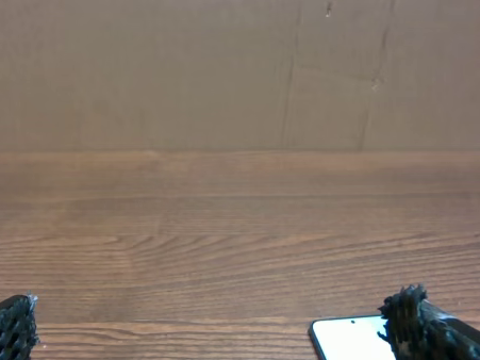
Prompt: Which way, up or down in the wrist camera picture, should the jaws move so they point straight at the phone?
Response: Down.

Prompt: L/R offset to the phone from the tips?
Response: Right by 0.121 metres.

Prompt: how far do the fingers have to go forward to get to the phone
Response: 0.115 metres.

